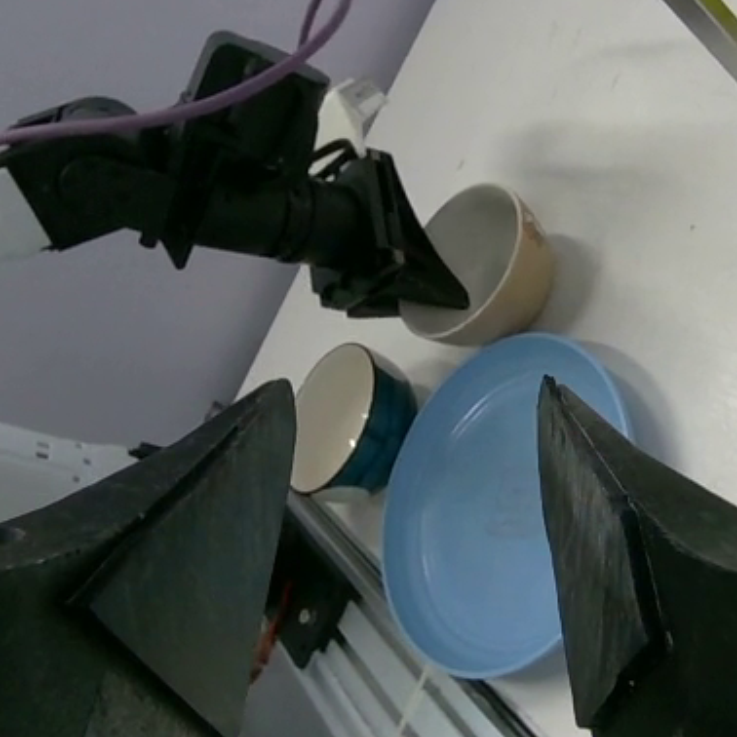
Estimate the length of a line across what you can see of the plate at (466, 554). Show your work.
Actual span ~ 19.9 cm
Edges: (438, 665), (553, 335)
Span in the image = sqrt((553 - 438)**2 + (665 - 335)**2) = 349 px
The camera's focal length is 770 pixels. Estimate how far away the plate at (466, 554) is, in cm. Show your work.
Depth = focal length * actual span / span in the image = 770 * 19.9 / 349 = 43.9 cm
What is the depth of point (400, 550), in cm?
49.8
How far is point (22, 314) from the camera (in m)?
0.76
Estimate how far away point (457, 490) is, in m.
0.50
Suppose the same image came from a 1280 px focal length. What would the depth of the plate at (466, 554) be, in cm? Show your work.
Depth = focal length * actual span / span in the image = 1280 * 19.9 / 349 = 73.0 cm
